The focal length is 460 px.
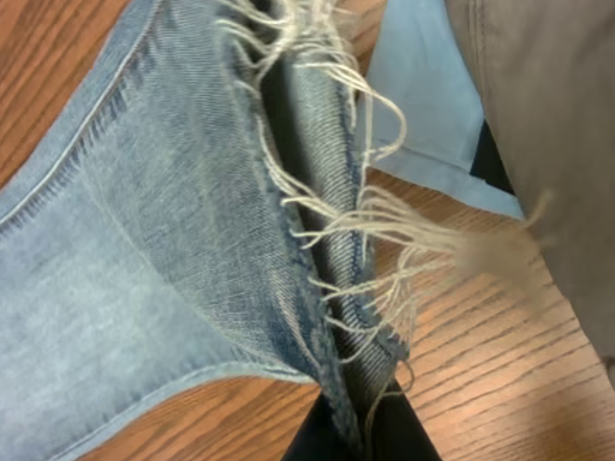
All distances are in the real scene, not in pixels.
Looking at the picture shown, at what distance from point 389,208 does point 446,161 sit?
4.0cm

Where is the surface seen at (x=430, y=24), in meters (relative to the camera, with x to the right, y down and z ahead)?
(0.060, -0.100, 0.218)

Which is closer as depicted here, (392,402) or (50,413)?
(392,402)

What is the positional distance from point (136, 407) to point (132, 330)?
6.9cm

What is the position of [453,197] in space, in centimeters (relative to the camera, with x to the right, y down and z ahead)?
(7.8, -1.8, 23.7)

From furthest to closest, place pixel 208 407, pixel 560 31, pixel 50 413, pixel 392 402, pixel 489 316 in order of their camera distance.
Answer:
pixel 50 413 > pixel 208 407 > pixel 489 316 > pixel 560 31 > pixel 392 402

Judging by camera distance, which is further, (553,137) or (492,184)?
(492,184)

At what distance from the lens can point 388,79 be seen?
0.233m

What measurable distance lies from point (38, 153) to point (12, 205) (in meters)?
0.049

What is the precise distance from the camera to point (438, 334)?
0.872 feet

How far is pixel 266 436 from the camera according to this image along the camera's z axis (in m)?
0.334

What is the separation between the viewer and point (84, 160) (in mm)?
307

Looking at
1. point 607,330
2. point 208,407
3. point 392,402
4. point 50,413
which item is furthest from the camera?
point 50,413

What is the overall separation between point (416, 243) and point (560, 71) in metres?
0.112

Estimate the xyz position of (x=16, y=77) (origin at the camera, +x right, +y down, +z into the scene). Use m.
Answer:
(-0.184, -0.098, 0.314)

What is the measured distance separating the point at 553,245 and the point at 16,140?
0.341m

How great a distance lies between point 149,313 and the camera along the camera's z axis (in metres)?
0.320

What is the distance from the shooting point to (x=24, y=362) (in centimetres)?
37.6

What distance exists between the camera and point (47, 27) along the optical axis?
0.970ft

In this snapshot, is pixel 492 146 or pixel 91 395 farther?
pixel 91 395

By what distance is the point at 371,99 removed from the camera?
235 mm

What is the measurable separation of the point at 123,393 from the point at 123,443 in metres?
0.062

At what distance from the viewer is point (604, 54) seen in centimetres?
17.9
